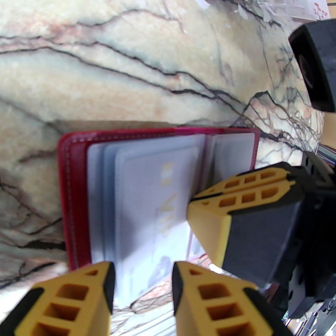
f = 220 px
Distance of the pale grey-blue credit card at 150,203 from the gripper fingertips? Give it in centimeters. about 3 cm
